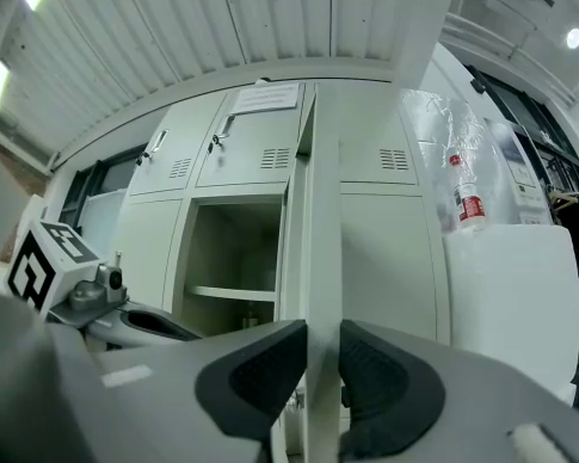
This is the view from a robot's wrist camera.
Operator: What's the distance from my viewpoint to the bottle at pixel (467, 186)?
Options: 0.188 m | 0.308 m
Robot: 0.308 m
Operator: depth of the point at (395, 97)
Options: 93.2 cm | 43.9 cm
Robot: 43.9 cm
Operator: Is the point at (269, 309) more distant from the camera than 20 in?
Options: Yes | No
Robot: Yes
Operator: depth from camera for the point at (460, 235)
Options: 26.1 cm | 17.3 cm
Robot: 26.1 cm
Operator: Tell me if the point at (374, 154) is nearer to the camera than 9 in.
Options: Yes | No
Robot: No
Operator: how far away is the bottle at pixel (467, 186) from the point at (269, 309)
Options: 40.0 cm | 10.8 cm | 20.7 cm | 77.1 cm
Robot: 77.1 cm
